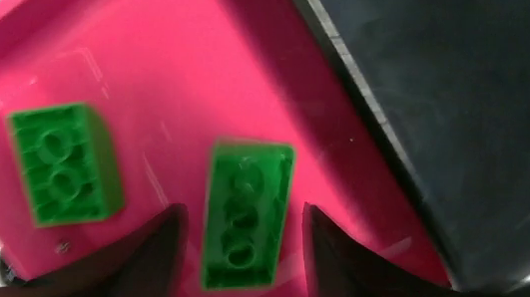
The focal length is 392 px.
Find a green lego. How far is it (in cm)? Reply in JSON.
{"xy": [241, 217], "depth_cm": 14.4}
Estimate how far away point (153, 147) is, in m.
0.170
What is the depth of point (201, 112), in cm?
16.6
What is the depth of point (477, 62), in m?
0.112
